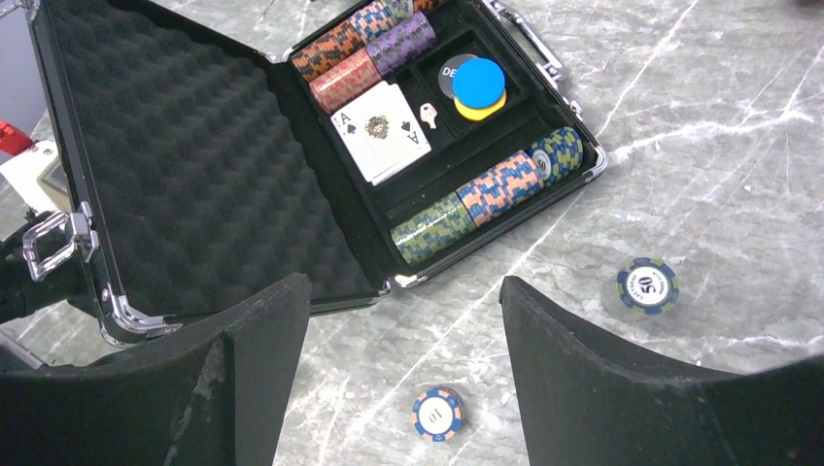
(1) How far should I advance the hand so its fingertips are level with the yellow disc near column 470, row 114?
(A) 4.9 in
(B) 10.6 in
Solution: (B) 10.6 in
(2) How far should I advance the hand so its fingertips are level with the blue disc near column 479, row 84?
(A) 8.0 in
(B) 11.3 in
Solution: (B) 11.3 in
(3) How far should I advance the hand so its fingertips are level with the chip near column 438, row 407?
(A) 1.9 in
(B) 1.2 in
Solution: (B) 1.2 in
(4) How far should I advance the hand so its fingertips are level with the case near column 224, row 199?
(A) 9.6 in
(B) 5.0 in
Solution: (B) 5.0 in
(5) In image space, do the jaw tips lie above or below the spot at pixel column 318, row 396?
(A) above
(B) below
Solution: (A) above
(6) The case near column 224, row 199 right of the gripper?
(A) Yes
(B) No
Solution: (B) No
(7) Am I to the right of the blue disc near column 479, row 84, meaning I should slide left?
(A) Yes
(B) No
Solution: (B) No
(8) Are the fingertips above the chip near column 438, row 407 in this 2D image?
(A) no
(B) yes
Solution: (B) yes
